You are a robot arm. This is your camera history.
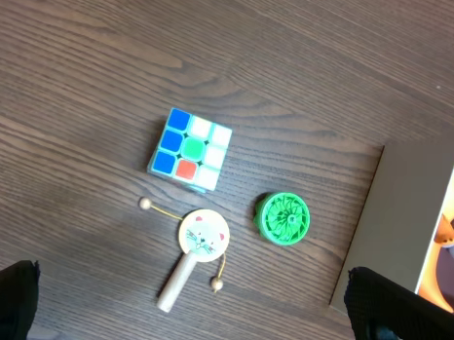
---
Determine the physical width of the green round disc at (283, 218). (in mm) ~56 millimeters
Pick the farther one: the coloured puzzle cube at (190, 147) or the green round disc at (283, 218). the green round disc
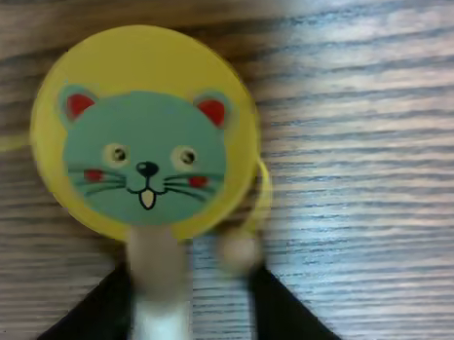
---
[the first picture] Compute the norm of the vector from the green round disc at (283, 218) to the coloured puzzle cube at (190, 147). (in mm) ~121 millimeters
